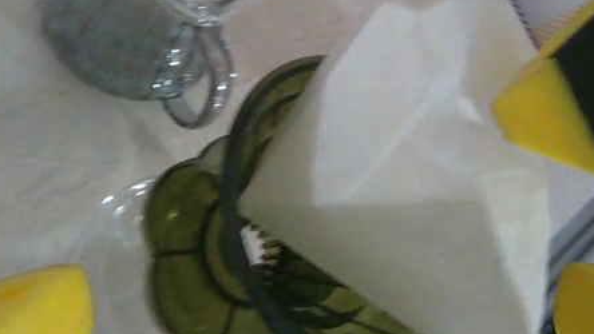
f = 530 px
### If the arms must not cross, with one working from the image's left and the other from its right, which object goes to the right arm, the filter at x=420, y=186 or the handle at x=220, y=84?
The filter.

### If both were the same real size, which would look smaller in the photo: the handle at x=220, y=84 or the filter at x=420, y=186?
The handle.

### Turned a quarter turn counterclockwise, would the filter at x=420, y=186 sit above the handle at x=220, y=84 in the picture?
Yes.

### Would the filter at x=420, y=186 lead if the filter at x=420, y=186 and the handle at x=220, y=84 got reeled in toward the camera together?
Yes.

